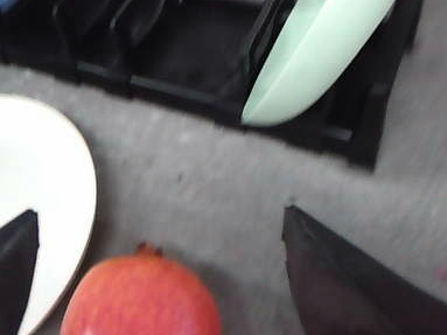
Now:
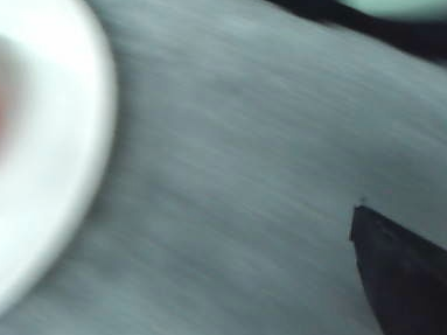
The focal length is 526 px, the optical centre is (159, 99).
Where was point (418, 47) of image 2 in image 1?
[294, 141]
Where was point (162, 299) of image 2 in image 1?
hidden
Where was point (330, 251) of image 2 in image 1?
[246, 280]
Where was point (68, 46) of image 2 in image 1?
[64, 157]
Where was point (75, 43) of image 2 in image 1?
[69, 155]
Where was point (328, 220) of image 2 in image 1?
[243, 259]
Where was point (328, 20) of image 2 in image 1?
[238, 127]
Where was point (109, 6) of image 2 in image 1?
[92, 128]
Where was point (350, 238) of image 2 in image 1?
on the gripper
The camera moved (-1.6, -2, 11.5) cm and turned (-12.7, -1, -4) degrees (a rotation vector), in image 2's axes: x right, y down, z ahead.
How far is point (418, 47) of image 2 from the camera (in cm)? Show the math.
Same point in image 1: (294, 141)
Lens distortion: small
With the camera's turn undone = (294, 141) rotated by (12.7, 1, 4) degrees = (305, 34)
Shift in x = 305 − 418 = -113 px
Pixels from centre = 305 − 159 = 146 px
Depth = (focal length × move right − pixels from centre × move ahead) / shift = (526 × (-1.6) − 146 × 11.5) / (-113) = (-841.6 − 1679) / (-113) = -2520.6 / (-113) = 22.3 cm
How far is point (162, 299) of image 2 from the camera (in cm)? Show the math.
Same point in image 1: hidden, so can't triangulate
Depth by eye ≈ 20.7 cm
